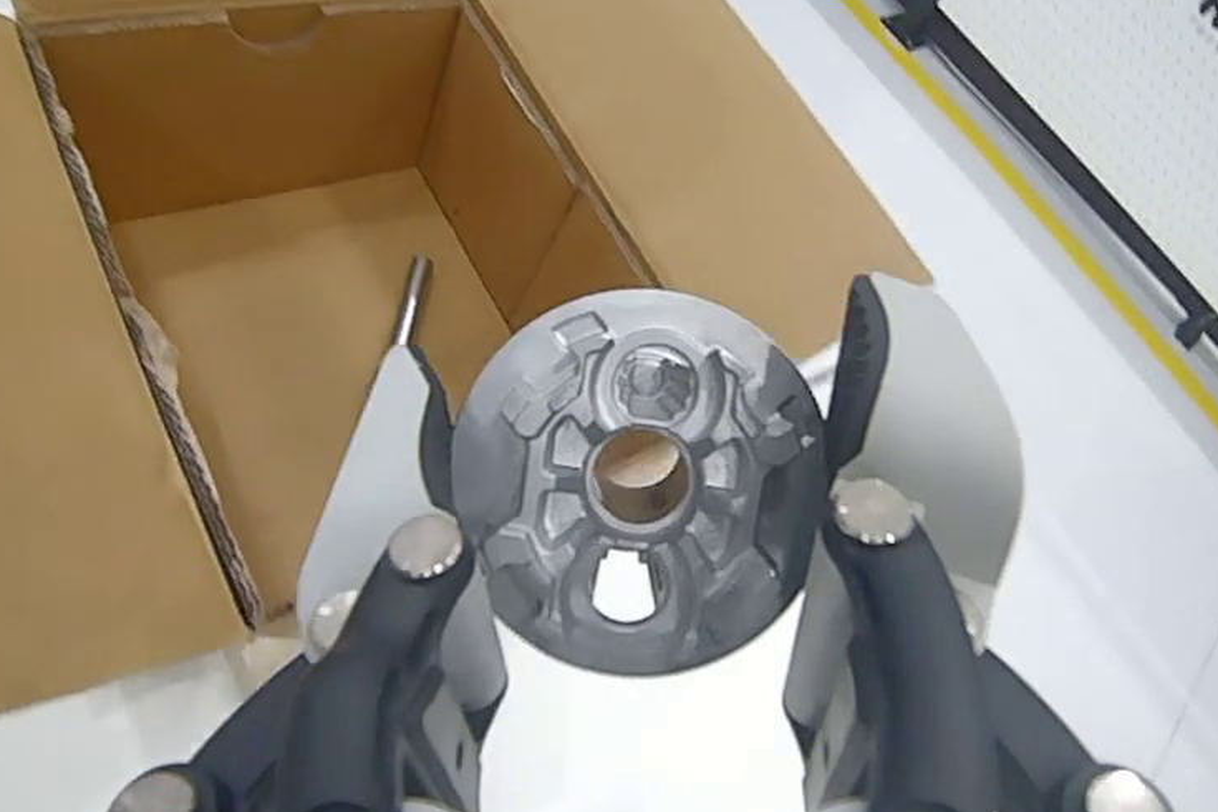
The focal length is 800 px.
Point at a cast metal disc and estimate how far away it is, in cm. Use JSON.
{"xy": [564, 444], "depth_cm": 11.4}
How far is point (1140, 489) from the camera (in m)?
1.72
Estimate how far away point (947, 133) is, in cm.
214.0
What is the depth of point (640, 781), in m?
0.44
